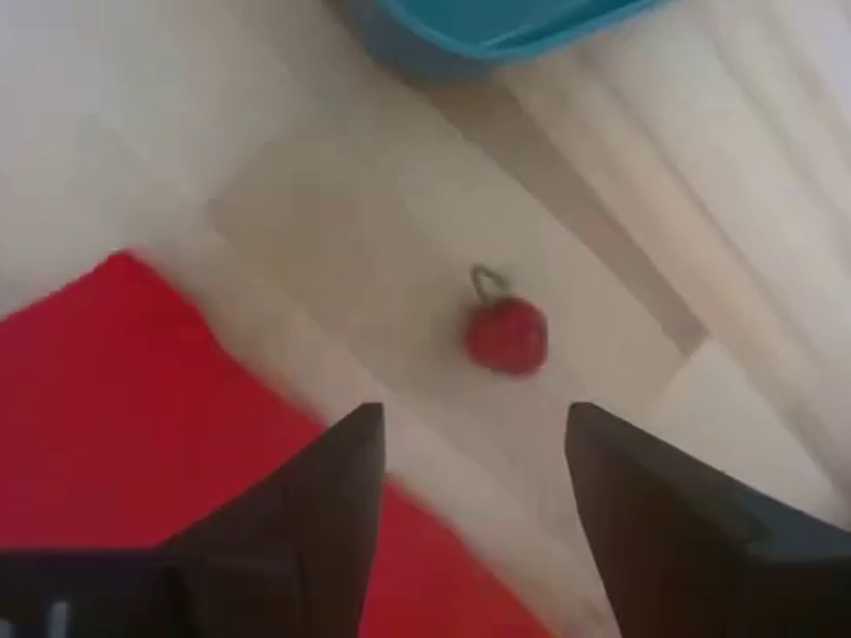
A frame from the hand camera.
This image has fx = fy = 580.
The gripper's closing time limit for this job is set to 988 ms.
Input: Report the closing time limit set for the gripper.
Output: 988 ms
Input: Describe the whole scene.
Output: A small, round fruit-like object with a curved stem lies on a pale, wood-toned surface, with two dark gripper fingers reaching in from the bottom. A flat sheet of bright material covers the lower left, and part of an open container shows at the top. The image is rather blurry.
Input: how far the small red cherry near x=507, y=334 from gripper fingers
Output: approx. 7 centimeters
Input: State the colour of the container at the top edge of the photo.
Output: The container is teal blue.
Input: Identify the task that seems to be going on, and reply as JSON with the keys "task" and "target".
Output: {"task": "apparently lining up the gripper to pick up an object", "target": "small round object with a stem"}
